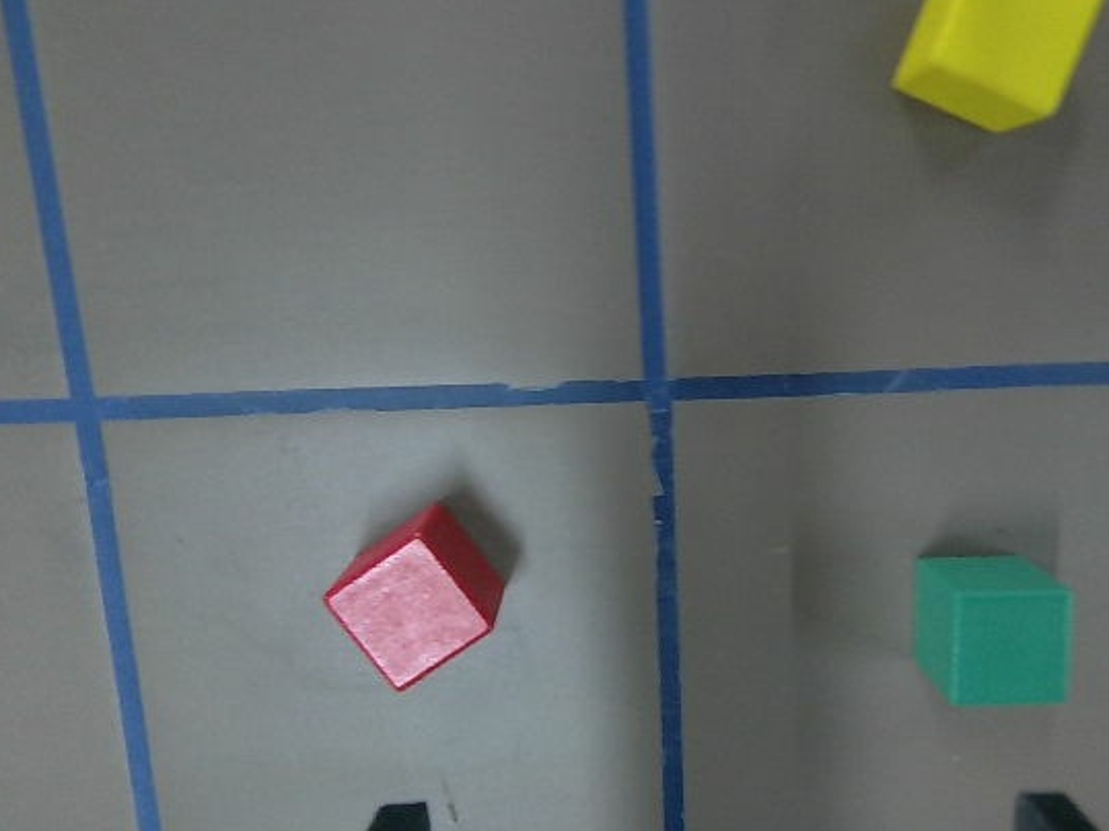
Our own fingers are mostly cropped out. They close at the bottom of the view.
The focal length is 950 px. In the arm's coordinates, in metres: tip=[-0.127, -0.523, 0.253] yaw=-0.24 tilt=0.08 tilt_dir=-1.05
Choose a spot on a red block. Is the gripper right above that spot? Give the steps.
Red block: at (418, 597)
Spot straight below the gripper: (639, 505)
Gap right in the image ≈ -0.088 m
Gap up in the image ≈ -0.023 m
Image right, in the arm's axes = (cos(yaw), sin(yaw)) = (cos(-0.24), sin(-0.24)) = (0.971, -0.238)
Image up, in the arm's axes = (-sin(yaw), cos(yaw)) = (0.238, 0.971)
Move = gap right × image right + gap up × image up = -0.088 × (0.971, -0.238) + (-0.023) × (0.238, 0.971) = (-0.091, -0.001) m
Target = tip + move = (-0.127, -0.523) + (-0.091, -0.001) = (-0.218, -0.524) m
Distance to move = √((-0.091)² + (-0.001)²) = 0.091 m
Lined up (within 0.02 m)? 0.091 ≥ 0.02, so no
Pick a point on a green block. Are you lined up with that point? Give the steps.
Green block: at (994, 618)
Spot straight below the gripper: (639, 505)
Gap right in the image ≈ 0.140 m
Gap up in the image ≈ -0.041 m
Image right, in the arm's axes = (cos(yaw), sin(yaw)) = (cos(-0.24), sin(-0.24)) = (0.971, -0.238)
Image up, in the arm's axes = (-sin(yaw), cos(yaw)) = (0.238, 0.971)
Move = gap right × image right + gap up × image up = 0.140 × (0.971, -0.238) + (-0.041) × (0.238, 0.971) = (0.126, -0.073) m
Target = tip + move = (-0.127, -0.523) + (0.126, -0.073) = (-0.001, -0.596) m
Distance to move = √(0.126² + (-0.073)²) = 0.146 m
Lined up (within 0.02 m)? 0.146 ≥ 0.02, so no
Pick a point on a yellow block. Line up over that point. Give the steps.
Yellow block: at (994, 50)
Spot straight below the gripper: (639, 505)
Gap right in the image ≈ 0.129 m
Gap up in the image ≈ 0.174 m
Image right, in the arm's axes = (cos(yaw), sin(yaw)) = (cos(-0.24), sin(-0.24)) = (0.971, -0.238)
Image up, in the arm's axes = (-sin(yaw), cos(yaw)) = (0.238, 0.971)
Move = gap right × image right + gap up × image up = 0.129 × (0.971, -0.238) + 0.174 × (0.238, 0.971) = (0.167, 0.138) m
Target = tip + move = (-0.127, -0.523) + (0.167, 0.138) = (0.040, -0.385) m
Distance to move = √(0.167² + 0.138²) = 0.217 m
Lined up before the move (within 0.02 m)? 0.217 ≥ 0.02, so no
